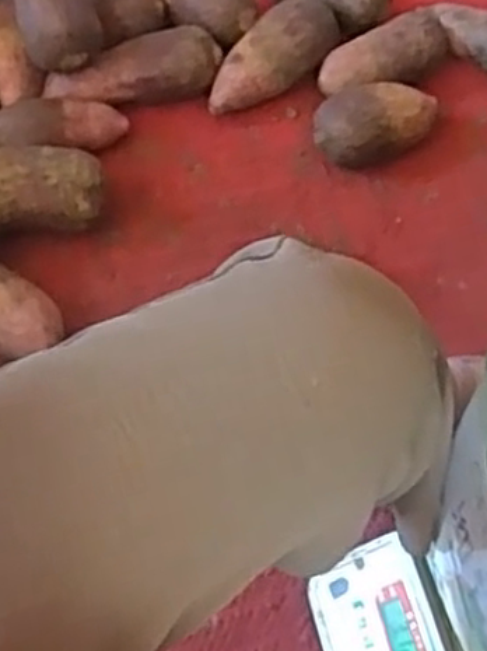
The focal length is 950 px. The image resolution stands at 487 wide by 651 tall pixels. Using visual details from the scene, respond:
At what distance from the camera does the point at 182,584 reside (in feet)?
1.170

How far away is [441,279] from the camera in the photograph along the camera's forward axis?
0.866 m

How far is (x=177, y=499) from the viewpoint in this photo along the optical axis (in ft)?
1.128

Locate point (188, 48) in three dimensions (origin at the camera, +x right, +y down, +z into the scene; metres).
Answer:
(-0.054, -0.271, 0.911)

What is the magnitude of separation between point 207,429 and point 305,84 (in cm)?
66.2

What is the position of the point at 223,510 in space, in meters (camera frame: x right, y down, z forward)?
(-0.007, 0.065, 0.344)

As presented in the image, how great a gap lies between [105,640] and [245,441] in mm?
94

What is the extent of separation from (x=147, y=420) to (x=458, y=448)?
0.227 metres

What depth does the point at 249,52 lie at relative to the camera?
91.1 centimetres

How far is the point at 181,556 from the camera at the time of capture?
349 mm

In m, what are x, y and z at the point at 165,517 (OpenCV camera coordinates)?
(-0.027, 0.067, 0.345)

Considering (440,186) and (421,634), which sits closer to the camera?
(421,634)

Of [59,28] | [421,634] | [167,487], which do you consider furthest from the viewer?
[59,28]

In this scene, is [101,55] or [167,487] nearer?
[167,487]

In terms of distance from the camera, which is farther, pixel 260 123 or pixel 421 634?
pixel 260 123

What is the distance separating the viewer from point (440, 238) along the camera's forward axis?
0.887m

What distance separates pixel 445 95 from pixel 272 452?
0.701 metres

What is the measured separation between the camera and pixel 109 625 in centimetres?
36.0

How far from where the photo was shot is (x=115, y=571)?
34.9cm

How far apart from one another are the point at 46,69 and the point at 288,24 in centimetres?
23.9

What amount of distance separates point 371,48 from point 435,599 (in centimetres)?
53.6

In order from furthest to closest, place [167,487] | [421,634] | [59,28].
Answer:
[59,28], [421,634], [167,487]

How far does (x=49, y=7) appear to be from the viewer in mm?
864
